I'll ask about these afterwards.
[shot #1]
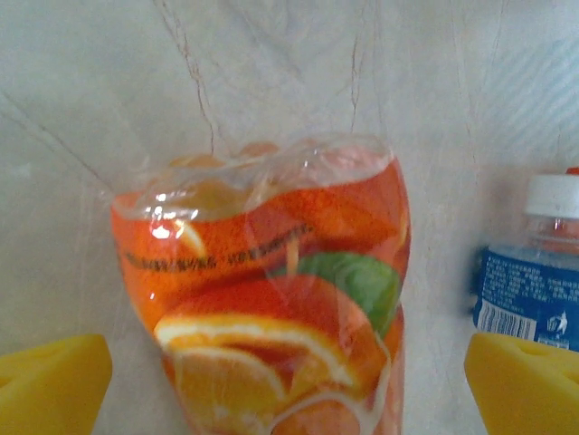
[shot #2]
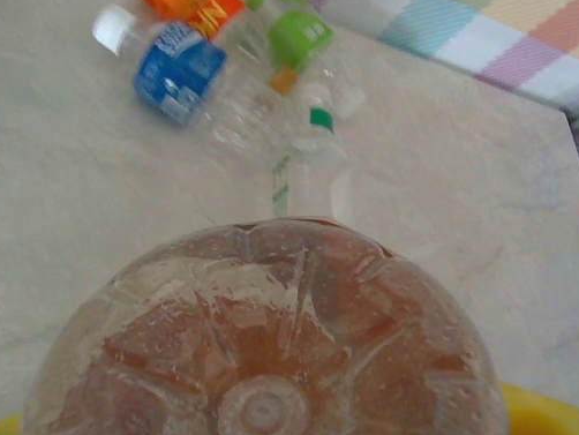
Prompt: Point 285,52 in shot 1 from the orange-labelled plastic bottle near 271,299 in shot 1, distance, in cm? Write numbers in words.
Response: nine centimetres

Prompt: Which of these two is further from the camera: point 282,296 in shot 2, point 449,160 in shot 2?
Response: point 449,160 in shot 2

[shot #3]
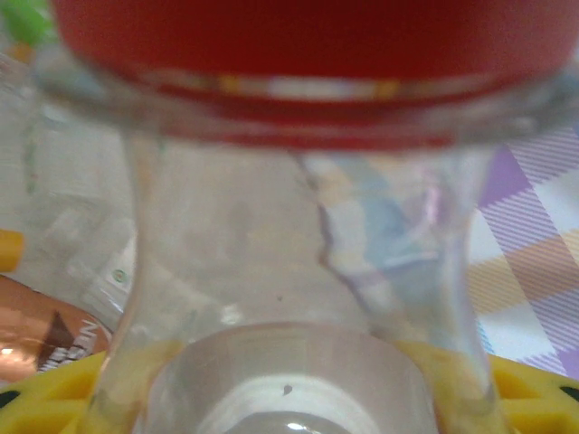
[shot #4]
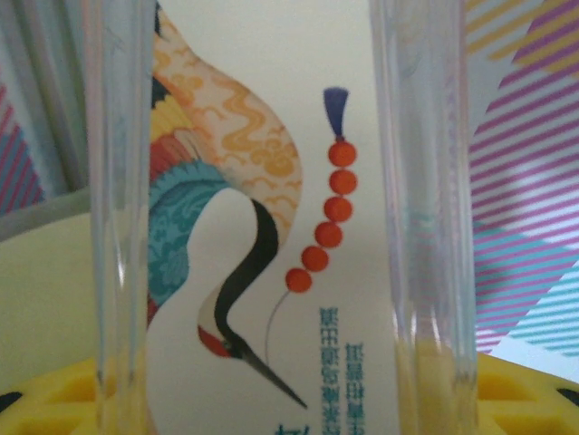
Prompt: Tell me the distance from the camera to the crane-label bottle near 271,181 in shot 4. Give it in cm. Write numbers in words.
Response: seven centimetres

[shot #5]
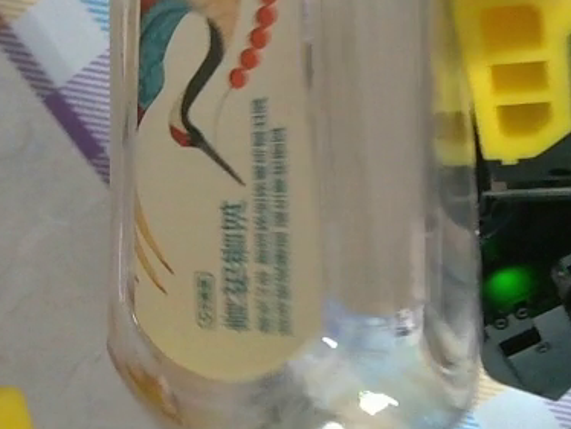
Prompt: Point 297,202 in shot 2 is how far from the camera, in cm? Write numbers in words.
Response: thirty-four centimetres

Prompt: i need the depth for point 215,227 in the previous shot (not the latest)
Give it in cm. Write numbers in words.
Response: seven centimetres

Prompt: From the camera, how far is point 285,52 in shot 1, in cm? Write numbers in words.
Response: twelve centimetres

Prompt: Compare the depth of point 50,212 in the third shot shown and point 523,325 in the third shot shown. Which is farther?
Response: point 523,325 in the third shot shown

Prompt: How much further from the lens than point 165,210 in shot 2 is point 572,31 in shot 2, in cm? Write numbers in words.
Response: twenty-three centimetres

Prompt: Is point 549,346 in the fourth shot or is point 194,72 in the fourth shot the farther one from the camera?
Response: point 549,346 in the fourth shot

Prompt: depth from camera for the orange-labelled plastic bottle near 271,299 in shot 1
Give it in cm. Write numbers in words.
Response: six centimetres

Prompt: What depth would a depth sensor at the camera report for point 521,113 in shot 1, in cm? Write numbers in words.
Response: twenty-one centimetres

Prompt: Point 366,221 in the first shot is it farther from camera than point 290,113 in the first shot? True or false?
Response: false

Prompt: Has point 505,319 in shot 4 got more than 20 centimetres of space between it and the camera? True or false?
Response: true

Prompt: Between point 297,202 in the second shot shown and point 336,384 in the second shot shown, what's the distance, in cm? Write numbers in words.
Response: twenty-eight centimetres

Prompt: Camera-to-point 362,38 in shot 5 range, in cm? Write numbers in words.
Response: eight centimetres

